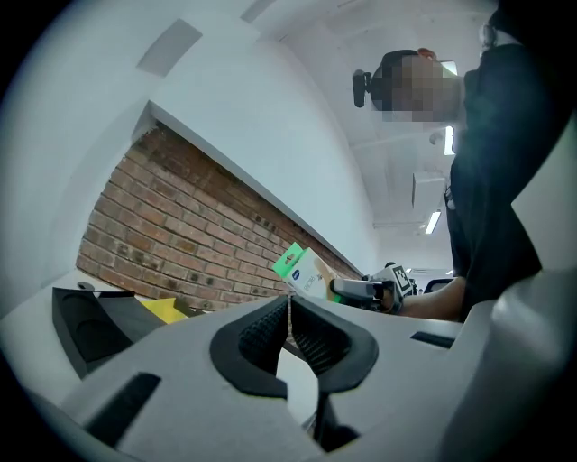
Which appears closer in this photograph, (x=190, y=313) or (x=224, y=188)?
(x=190, y=313)

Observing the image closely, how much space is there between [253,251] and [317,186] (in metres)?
0.71

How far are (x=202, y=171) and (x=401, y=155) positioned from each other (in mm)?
2758

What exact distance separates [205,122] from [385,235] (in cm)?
476.4

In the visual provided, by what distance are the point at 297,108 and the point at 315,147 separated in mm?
364

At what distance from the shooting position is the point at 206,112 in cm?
42.8

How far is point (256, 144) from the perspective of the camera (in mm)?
633

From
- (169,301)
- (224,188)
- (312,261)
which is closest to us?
(312,261)

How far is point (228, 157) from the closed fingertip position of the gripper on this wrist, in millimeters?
615

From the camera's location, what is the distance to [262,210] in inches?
33.56

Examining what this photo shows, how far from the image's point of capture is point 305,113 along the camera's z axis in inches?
39.15

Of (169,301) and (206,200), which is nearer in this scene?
(169,301)

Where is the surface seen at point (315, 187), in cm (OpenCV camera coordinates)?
(22.1, -33.1, 105.3)

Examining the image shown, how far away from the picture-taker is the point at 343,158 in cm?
162.9

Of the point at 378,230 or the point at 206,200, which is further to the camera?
the point at 378,230

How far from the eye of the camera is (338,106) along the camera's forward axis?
1.45 metres

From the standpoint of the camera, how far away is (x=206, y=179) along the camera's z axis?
596mm

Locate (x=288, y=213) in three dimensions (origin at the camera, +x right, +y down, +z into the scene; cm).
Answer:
(0.4, -9.9, 88.6)

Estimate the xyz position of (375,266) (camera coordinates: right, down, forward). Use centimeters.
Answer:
(260.3, 114.2, 359.5)

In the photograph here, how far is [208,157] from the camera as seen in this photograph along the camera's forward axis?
0.59 meters

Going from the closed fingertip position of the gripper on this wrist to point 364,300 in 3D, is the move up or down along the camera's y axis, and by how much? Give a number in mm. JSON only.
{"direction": "down", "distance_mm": 71}

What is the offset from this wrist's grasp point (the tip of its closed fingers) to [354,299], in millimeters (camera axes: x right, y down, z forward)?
(104, 66, 92)

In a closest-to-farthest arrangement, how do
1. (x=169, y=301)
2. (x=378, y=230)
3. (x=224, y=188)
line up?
(x=169, y=301), (x=224, y=188), (x=378, y=230)

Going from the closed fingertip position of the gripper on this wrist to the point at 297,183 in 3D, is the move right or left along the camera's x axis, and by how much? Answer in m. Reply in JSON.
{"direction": "right", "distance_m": 0.056}

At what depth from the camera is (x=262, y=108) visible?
65.4cm

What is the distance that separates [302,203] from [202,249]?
2.157ft

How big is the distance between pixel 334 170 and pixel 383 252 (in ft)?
12.42
